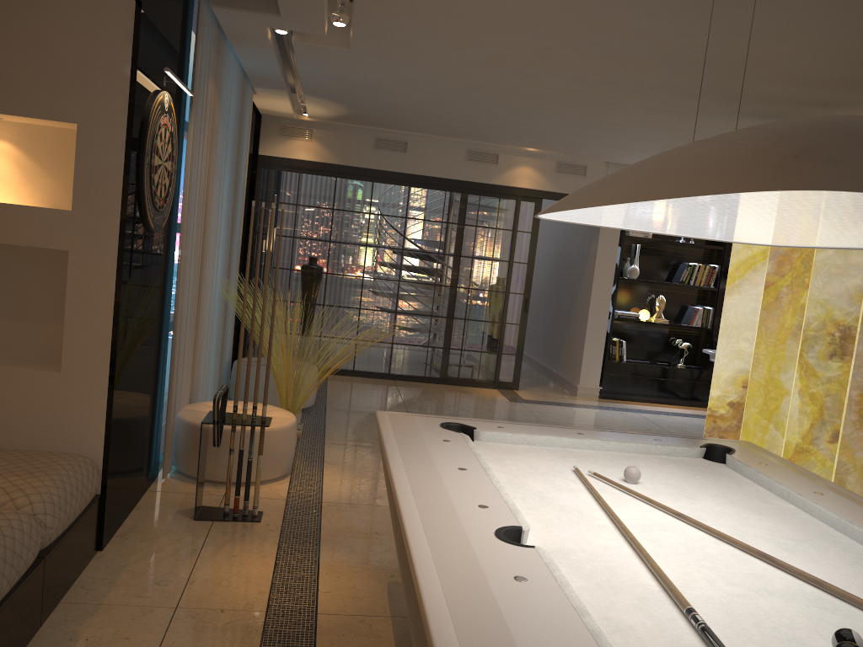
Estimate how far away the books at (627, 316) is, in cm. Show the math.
Opposite edges: (614, 314), (639, 317)
Real size ~ 28.5 cm
Size in the image = sqrt((639 - 614)**2 + (317 - 314)**2) = 25 px
Focal length ~ 750 px
Depth = focal length * real size / size in the image = 750 * 28.5 / 25 = 855.0 cm
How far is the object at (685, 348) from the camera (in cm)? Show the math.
Opposite edges: (680, 339), (683, 367)
Real size ~ 33.2 cm
Size in the image = sqrt((683 - 680)**2 + (367 - 339)**2) = 28 px
Depth = focal length * real size / size in the image = 750 * 33.2 / 28 = 889.3 cm
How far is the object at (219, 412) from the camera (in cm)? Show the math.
Opposite edges: (222, 386), (214, 446)
Real size ~ 30.7 cm
Size in the image = sqrt((222 - 214)**2 + (446 - 386)**2) = 61 px
Depth = focal length * real size / size in the image = 750 * 30.7 / 61 = 377.5 cm
